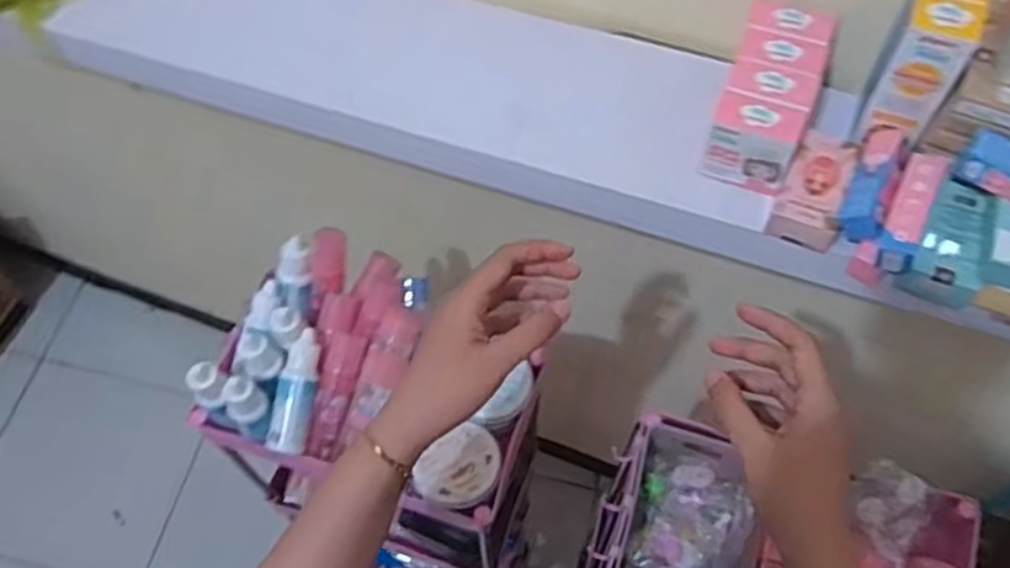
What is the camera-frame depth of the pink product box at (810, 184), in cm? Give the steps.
Edge pixels: (832, 138), (796, 244)
Physical span across the line of sight ≈ 8.1 cm
Apparent span = sqrt((832 - 796)^2 + (244 - 138)^2) = 112 px
Focal length ≈ 810 px
Distance = focal length * physical span / apparent span = 810 * 8.1 / 112 = 58.6 cm
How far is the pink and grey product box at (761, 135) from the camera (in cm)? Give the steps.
Edge pixels: (766, 100), (739, 187)
Physical span across the line of sight ≈ 6.6 cm
Apparent span = sqrt((766 - 739)^2 + (187 - 100)^2) = 91 px
Distance = focal length * physical span / apparent span = 810 * 6.6 / 91 = 58.7 cm
